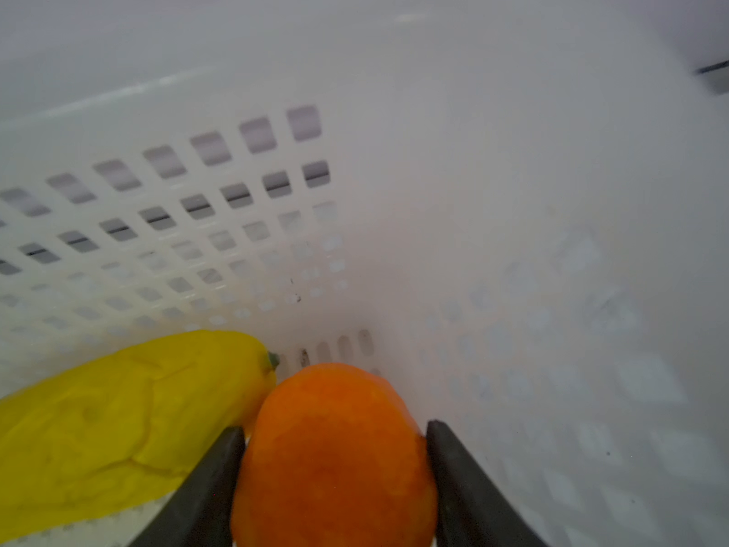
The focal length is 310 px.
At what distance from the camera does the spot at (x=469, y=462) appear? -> 7.8 cm.
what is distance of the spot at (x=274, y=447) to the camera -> 7.4 cm.
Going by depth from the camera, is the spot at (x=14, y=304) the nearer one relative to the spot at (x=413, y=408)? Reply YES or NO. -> YES.
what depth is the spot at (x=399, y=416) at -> 8.2 cm.
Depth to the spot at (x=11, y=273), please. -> 7.2 cm.
